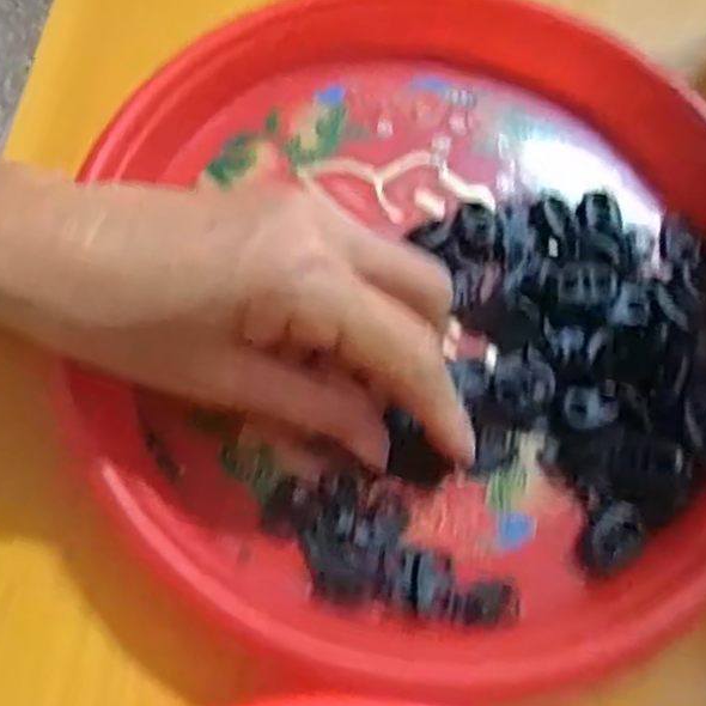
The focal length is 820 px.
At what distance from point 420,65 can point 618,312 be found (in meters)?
0.12

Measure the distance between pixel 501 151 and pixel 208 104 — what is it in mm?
115

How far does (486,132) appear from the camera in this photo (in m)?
0.32

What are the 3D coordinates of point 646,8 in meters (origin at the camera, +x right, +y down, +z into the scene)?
(0.136, -0.158, 0.364)

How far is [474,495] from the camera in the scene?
27.4 cm

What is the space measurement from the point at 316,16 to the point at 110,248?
152 mm

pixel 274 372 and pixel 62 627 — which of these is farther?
pixel 62 627

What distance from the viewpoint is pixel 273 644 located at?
23.7 centimetres

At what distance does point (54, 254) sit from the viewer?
21.4 cm

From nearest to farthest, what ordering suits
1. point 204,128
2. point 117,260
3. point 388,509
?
point 117,260 < point 388,509 < point 204,128

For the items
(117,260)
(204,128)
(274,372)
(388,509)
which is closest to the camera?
(117,260)

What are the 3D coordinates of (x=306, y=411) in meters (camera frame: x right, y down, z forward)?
(-0.014, 0.015, 0.245)

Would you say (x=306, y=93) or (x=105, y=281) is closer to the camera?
(x=105, y=281)

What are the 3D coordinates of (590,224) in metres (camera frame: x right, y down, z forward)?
(0.084, -0.047, 0.296)

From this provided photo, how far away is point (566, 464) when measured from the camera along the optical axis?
276 mm

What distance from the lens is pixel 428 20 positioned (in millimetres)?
314

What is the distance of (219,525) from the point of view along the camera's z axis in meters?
0.27

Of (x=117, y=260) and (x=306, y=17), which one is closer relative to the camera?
(x=117, y=260)

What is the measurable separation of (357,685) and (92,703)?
0.10 metres

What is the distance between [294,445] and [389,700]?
0.07 m

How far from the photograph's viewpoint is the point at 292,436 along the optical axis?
10.80 inches

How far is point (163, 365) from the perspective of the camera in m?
0.23
